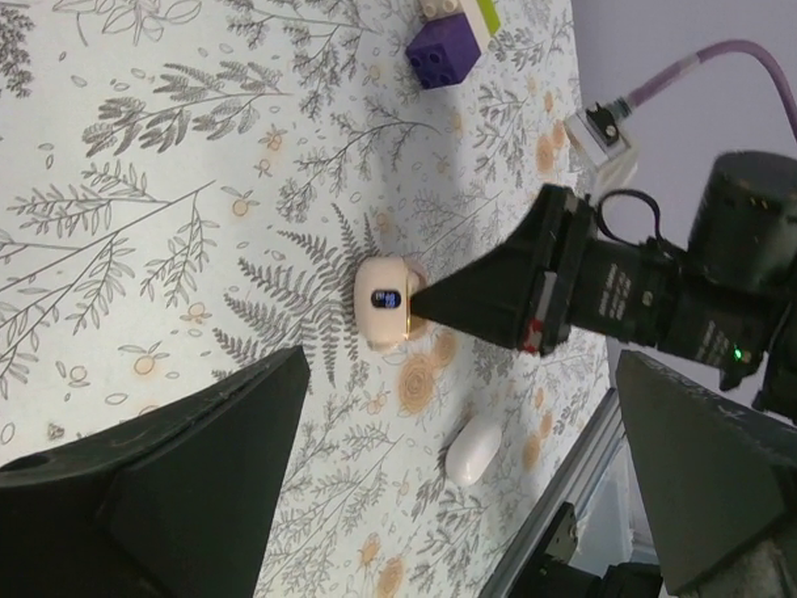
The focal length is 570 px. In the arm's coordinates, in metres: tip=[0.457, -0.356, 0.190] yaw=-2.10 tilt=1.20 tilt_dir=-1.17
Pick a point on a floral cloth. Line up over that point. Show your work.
Floral cloth: pixel (184, 144)
Where the gripper would land: (125, 324)
Error right in the image: about 0.026 m
Error up in the image: about 0.081 m
Image right, in the arm's axes = (cos(yaw), sin(yaw)) = (cos(-2.10), sin(-2.10)) = (-0.505, -0.863)
Image up, in the arm's axes = (-sin(yaw), cos(yaw)) = (0.863, -0.505)
Move = error right * image right + error up * image up = 0.026 * (-0.505, -0.863) + 0.081 * (0.863, -0.505) = (0.057, -0.063) m
Target = tip + move = (0.457, -0.356) + (0.057, -0.063) = (0.514, -0.419) m
Length of the move = sqrt(0.057^2 + (-0.063)^2) = 0.085 m
Lined up already (within 0.02 m)? 0.085 >= 0.02, so no
